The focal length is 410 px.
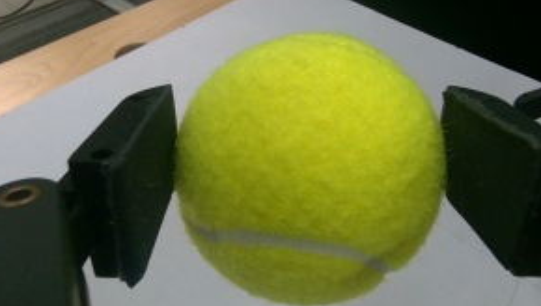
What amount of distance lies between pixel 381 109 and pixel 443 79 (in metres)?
0.39

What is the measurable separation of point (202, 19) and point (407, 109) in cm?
43.2

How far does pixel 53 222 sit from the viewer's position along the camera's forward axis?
6.7cm

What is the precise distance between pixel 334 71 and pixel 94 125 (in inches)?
12.15

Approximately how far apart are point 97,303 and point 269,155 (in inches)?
8.59

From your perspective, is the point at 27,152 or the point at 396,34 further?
the point at 396,34

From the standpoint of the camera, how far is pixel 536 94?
303 mm

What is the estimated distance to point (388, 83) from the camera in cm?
7.6

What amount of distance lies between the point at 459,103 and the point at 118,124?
7.9 cm

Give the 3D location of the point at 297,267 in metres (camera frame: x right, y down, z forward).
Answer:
(0.005, 0.021, 0.073)

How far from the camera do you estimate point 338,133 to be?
69 millimetres

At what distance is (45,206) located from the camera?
0.233ft

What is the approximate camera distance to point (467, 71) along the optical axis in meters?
0.44

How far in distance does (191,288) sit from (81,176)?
19.6 centimetres

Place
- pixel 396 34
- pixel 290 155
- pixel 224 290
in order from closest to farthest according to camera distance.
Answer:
pixel 290 155 → pixel 224 290 → pixel 396 34

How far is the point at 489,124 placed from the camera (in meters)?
0.09

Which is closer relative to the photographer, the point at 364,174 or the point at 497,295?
the point at 364,174

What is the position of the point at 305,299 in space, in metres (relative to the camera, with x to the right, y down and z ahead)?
(0.007, 0.029, 0.081)

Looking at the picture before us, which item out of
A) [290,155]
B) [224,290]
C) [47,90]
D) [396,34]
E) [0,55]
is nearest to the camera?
[290,155]

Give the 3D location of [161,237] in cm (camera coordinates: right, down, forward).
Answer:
(-7.3, 5.7, 27.4)

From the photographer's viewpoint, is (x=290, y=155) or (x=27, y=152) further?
(x=27, y=152)

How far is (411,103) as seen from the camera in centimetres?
7.7

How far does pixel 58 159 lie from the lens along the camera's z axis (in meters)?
0.31
